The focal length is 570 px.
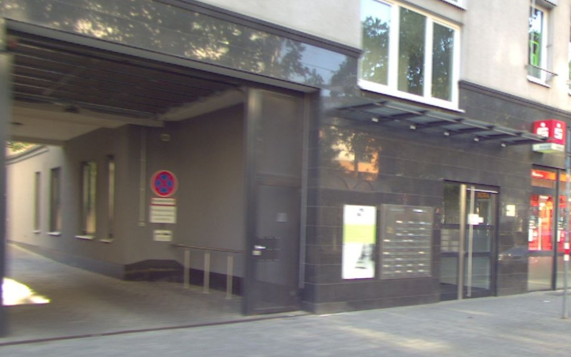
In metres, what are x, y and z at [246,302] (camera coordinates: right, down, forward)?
(-0.60, 1.86, 8.98)

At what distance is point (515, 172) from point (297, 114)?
211 inches

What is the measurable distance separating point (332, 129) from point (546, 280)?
351 inches

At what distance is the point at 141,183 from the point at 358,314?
714cm

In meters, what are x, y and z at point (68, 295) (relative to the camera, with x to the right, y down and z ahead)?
(-3.85, 2.06, 10.87)

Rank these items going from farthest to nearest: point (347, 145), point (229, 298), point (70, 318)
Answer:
1. point (229, 298)
2. point (347, 145)
3. point (70, 318)

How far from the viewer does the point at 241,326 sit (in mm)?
7876

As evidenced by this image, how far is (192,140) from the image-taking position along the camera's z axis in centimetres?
1347

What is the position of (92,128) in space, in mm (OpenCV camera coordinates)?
(-5020, -1221, 16384)

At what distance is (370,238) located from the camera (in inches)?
387

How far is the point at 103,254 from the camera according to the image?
1530 centimetres

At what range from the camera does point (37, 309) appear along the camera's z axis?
927 centimetres

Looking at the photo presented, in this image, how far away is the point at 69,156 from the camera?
1845 centimetres

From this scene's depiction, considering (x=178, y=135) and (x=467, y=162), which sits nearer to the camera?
(x=467, y=162)

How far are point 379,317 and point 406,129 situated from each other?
11.4 feet

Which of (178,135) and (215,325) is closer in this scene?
(215,325)

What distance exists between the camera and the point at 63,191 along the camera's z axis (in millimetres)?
19030

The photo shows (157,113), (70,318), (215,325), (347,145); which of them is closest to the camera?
(215,325)

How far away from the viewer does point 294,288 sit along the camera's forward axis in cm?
964

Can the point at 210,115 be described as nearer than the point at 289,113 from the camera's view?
No

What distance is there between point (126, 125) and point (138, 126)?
0.87ft

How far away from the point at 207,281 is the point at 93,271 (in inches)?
190

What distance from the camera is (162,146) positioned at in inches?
562
